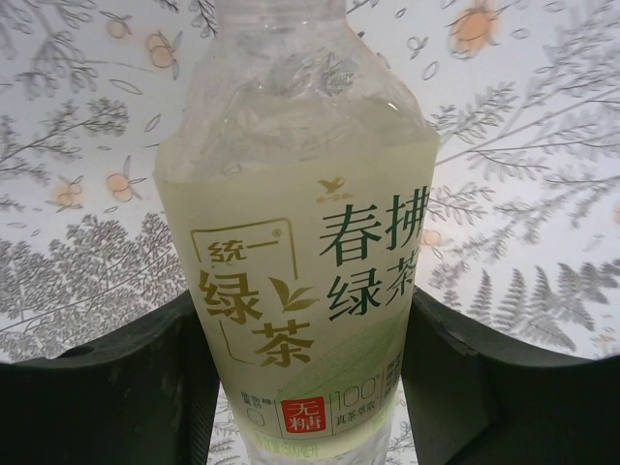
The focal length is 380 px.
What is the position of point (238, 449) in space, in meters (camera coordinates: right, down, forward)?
(-0.052, 0.166, 0.288)

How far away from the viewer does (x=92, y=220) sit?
0.200 metres

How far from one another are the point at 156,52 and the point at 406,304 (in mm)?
148

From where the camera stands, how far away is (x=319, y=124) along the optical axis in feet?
0.261

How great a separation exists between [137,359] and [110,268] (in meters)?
0.162

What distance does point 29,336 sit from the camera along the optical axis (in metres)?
0.236

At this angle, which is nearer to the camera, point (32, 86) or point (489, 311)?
point (32, 86)

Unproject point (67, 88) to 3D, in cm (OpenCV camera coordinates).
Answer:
(-10.8, -6.6, 17.0)

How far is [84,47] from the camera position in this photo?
16.3 cm

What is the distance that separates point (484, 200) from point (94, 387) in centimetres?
19.2

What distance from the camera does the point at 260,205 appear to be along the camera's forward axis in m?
0.072

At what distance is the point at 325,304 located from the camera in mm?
86

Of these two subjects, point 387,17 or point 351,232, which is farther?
point 387,17

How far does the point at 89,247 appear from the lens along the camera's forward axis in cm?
20.7

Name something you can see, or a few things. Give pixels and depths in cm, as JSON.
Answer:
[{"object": "yellow bottle", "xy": [301, 292], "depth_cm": 8.3}]

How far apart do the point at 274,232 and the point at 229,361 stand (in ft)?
0.144

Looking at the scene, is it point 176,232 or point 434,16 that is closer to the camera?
point 176,232

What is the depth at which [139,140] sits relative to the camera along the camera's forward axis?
7.14 inches
